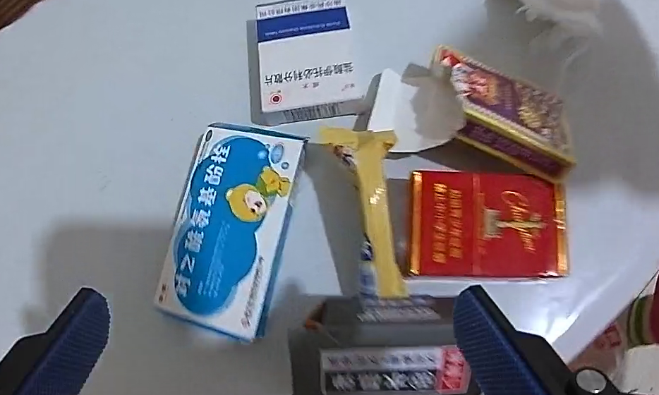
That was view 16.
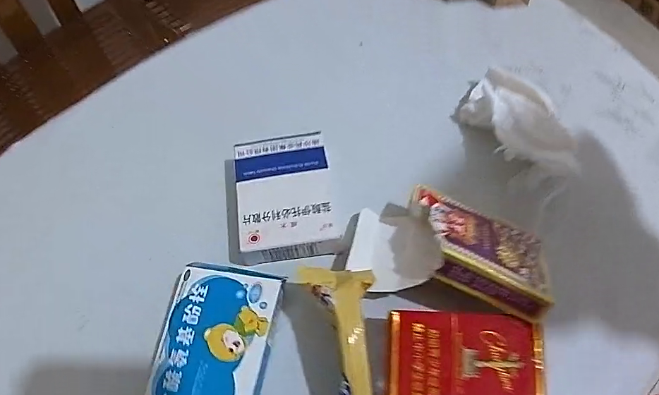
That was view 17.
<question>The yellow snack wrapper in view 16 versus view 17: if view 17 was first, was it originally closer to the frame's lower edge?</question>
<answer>yes</answer>
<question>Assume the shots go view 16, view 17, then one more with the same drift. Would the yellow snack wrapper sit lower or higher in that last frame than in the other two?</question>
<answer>lower</answer>
